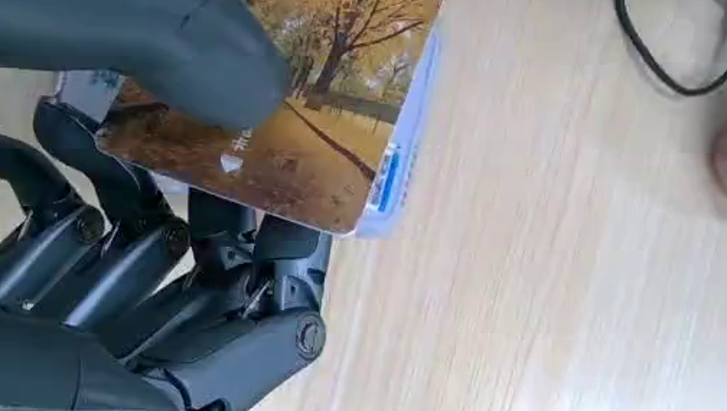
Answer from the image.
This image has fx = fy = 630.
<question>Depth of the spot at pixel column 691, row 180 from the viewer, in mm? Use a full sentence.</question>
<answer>The spot at pixel column 691, row 180 appears at a camera distance of 406 millimeters.</answer>
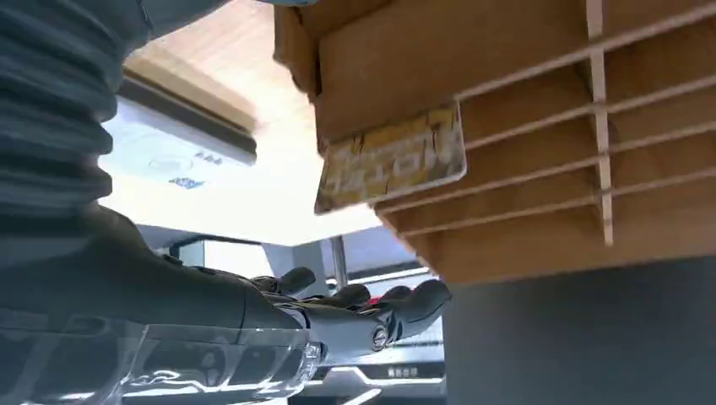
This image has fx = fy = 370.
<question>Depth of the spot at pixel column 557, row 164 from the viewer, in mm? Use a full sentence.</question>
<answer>The spot at pixel column 557, row 164 appears at a camera distance of 159 millimeters.</answer>
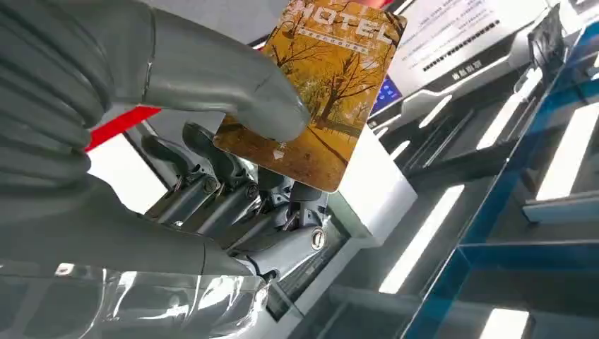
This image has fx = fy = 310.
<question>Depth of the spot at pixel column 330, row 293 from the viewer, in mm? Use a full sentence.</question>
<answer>The spot at pixel column 330, row 293 appears at a camera distance of 3779 millimeters.</answer>
